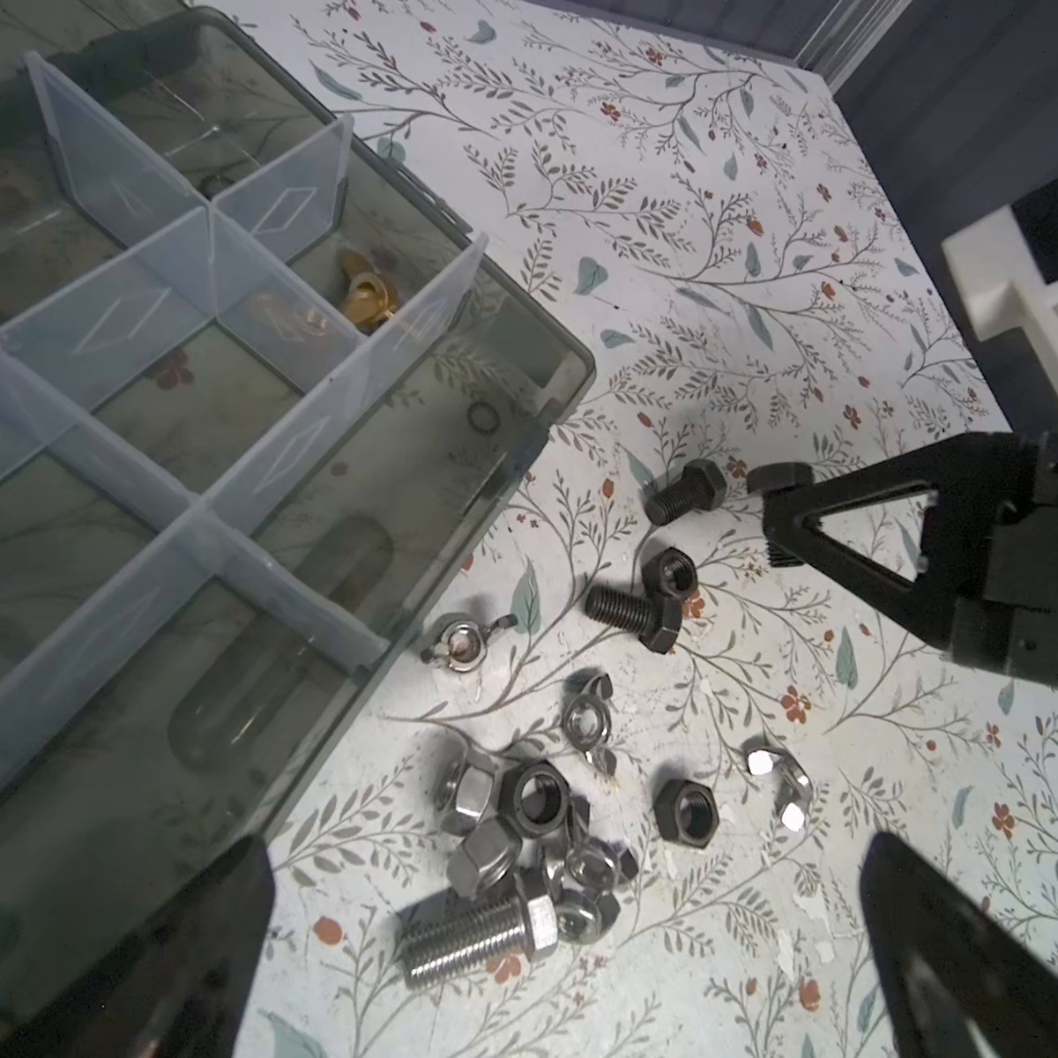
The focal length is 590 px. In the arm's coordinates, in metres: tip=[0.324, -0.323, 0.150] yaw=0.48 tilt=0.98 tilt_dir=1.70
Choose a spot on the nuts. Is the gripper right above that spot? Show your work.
Nuts: at (480, 798)
Spot straight below the gripper: (391, 840)
Gap right in the picture ≈ 0.023 m
Gap up in the picture ≈ 0.013 m
Picture right, in the arm's axes = (cos(yaw), sin(yaw)) = (cos(0.48), sin(0.48)) = (0.887, 0.462)
Picture up, in the arm's axes = (-sin(yaw), cos(yaw)) = (-0.462, 0.887)
Move = gap right · picture right + gap up · picture up = 0.023 · (0.887, 0.462) + 0.013 · (-0.462, 0.887) = (0.014, 0.022) m
Target = tip + move = (0.324, -0.323) + (0.014, 0.022) = (0.338, -0.301) m
Length of the move = √(0.014² + 0.022²) = 0.026 m
Lined up (within 0.02 m)? 0.026 ≥ 0.02, so no
